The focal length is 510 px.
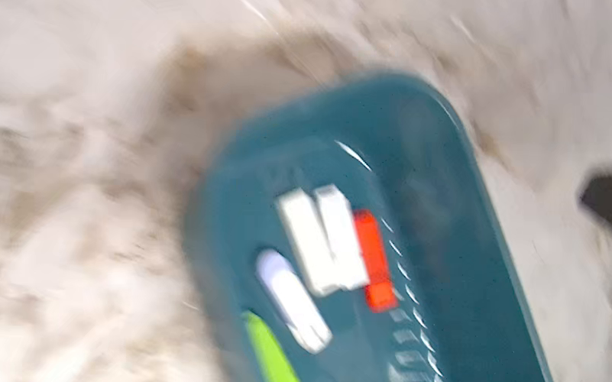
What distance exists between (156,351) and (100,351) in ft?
0.103

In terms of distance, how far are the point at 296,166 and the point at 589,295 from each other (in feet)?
0.877

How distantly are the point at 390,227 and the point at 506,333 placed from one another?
0.277 ft

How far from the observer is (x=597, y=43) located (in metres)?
0.525

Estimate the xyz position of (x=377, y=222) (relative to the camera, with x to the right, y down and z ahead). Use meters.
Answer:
(0.041, 0.021, 0.357)

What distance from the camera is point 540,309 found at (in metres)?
0.434

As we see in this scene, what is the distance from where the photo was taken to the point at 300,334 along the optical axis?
1.011 ft

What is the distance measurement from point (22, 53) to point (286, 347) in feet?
0.705

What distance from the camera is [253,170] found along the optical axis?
0.313 meters

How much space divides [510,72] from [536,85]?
27 millimetres

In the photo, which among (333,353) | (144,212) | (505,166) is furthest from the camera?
(505,166)

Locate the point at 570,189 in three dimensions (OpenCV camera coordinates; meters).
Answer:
(0.191, 0.003, 0.476)

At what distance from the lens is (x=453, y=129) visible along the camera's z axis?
31.2cm

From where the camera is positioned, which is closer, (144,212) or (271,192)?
(144,212)

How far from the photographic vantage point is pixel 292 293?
11.97 inches

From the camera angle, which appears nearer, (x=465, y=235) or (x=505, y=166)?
(x=465, y=235)

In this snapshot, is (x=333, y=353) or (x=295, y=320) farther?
(x=333, y=353)

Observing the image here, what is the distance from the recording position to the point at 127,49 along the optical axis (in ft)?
0.938

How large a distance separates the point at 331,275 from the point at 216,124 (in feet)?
0.360

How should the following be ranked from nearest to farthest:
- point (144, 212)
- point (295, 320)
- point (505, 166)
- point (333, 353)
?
point (144, 212) < point (295, 320) < point (333, 353) < point (505, 166)

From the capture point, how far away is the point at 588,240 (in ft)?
1.564

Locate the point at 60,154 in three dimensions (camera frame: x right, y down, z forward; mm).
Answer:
(-129, -19, 253)

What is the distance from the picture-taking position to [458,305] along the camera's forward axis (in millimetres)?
345
